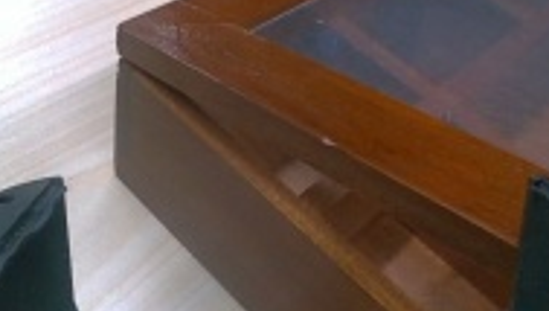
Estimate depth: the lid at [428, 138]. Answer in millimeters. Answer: 149 millimetres.
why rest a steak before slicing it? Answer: Resting lets it hold onto more of its juices when you cut it.
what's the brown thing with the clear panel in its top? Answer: It's a wooden box with a see-through window in its lid.
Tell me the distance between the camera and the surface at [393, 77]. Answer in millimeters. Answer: About 185 millimetres from the camera.
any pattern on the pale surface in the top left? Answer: Yes, it has a faint light wood grain.
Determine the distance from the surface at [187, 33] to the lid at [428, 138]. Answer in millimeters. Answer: Around 69 millimetres.
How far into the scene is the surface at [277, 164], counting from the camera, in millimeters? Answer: I'd estimate 161 millimetres.
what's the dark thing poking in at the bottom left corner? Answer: a gripper finger
